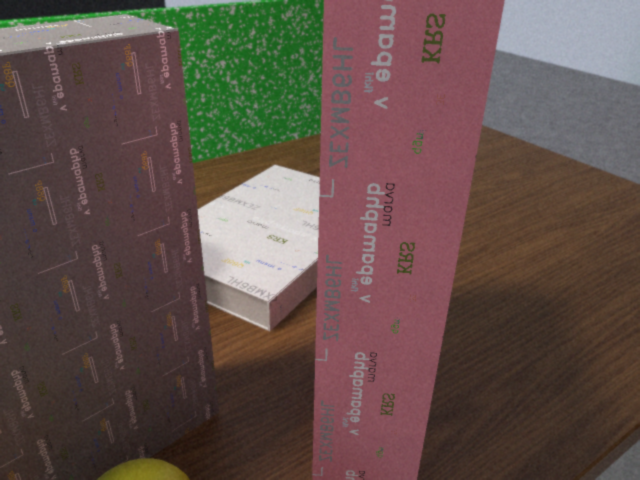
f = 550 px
the surface at (218, 306) camera depth: 512 mm.
depth excess of the surface at (265, 355) over the surface at (53, 344): 174 mm.
the surface at (106, 267) depth: 290 mm.
farther object (the surface at (9, 305) | the surface at (170, 361)): The surface at (170, 361).
